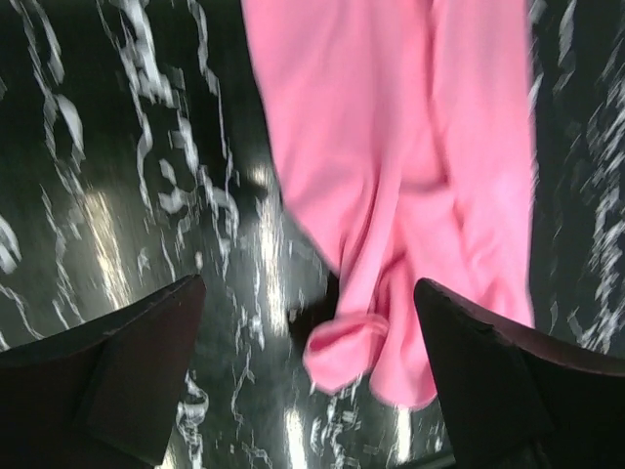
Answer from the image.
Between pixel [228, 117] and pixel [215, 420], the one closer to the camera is pixel [228, 117].
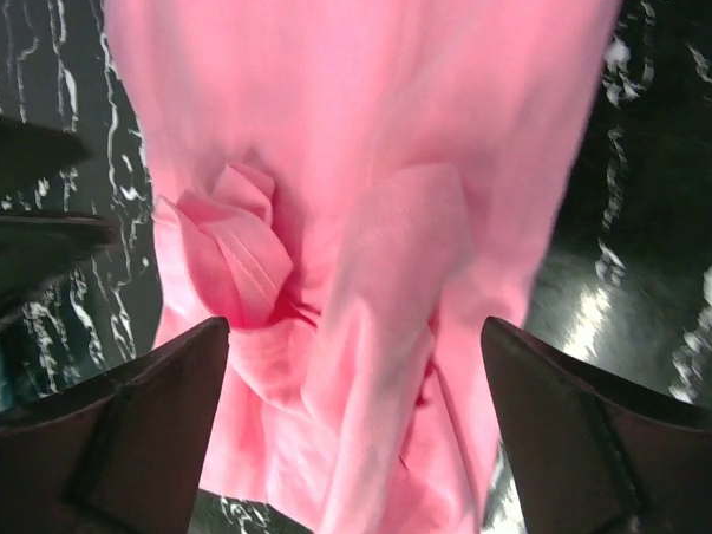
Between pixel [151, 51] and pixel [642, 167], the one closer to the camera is pixel [642, 167].
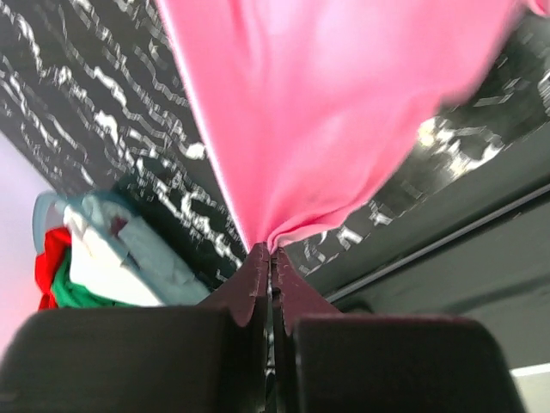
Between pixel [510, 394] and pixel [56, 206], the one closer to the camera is pixel [510, 394].
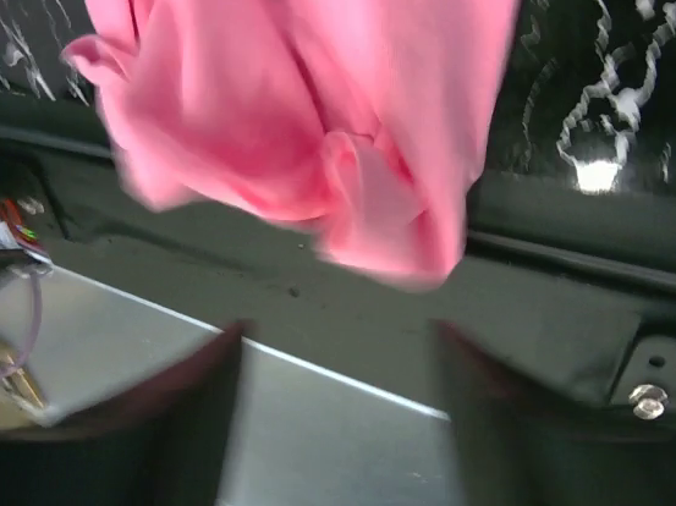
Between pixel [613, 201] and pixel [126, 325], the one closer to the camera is pixel [613, 201].
